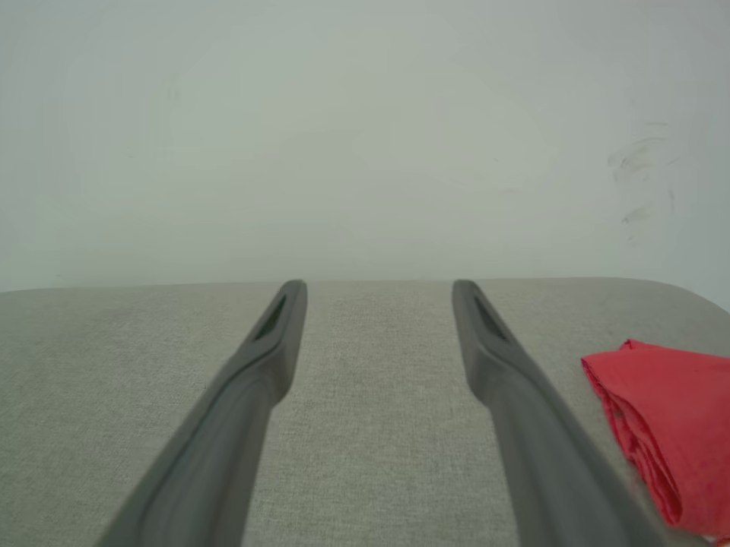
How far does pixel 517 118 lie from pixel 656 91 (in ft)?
0.662

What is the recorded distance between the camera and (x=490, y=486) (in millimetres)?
219

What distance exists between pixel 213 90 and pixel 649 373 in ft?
2.211

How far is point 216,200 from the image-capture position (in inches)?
26.52

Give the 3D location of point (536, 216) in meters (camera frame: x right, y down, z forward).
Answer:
(0.287, -0.097, 0.614)

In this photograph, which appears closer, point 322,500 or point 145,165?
point 322,500

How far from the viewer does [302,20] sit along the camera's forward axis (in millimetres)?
543

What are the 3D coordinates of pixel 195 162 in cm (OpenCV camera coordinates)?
(-29.5, -19.5, 65.1)

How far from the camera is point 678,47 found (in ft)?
1.620

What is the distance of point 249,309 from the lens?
0.436 metres

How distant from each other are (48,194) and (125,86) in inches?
11.47

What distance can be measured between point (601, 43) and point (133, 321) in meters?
0.716

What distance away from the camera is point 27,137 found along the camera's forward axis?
678mm

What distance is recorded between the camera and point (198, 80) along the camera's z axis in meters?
0.595

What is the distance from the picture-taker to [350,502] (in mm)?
217

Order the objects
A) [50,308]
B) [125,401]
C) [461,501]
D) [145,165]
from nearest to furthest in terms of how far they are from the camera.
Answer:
[461,501], [125,401], [50,308], [145,165]

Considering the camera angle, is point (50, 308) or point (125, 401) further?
point (50, 308)

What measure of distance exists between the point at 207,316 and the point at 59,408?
157 mm

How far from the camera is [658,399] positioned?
0.234 meters

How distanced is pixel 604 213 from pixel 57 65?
3.126 ft

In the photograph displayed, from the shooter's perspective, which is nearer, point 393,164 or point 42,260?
point 393,164

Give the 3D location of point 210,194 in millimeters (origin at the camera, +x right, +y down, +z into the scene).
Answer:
(-278, -142, 671)

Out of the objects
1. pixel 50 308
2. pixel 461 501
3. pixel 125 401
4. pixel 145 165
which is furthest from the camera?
pixel 145 165
